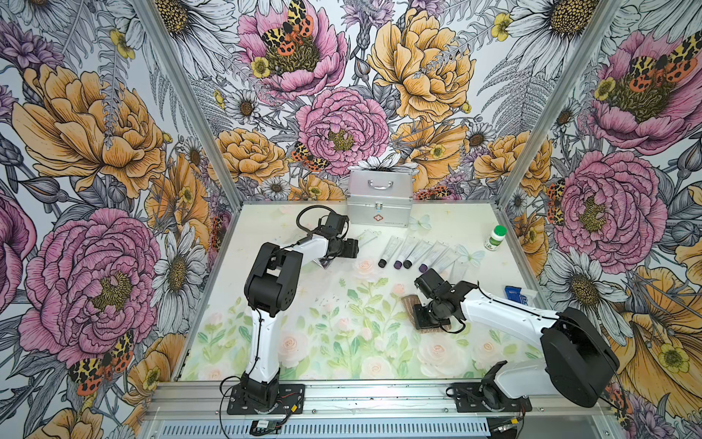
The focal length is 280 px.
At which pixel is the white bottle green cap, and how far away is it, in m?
(493, 242), 1.034 m
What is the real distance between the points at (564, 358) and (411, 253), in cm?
63.9
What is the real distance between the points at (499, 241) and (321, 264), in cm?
66.3
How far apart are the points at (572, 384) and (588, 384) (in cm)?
2.1
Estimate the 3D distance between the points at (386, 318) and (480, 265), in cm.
41.6
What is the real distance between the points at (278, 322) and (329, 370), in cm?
31.2
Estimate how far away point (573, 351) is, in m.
0.435
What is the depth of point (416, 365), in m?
0.815
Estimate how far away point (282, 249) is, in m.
0.609
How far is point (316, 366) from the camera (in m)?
0.812
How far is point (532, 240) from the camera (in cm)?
107.4
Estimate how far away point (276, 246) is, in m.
0.612
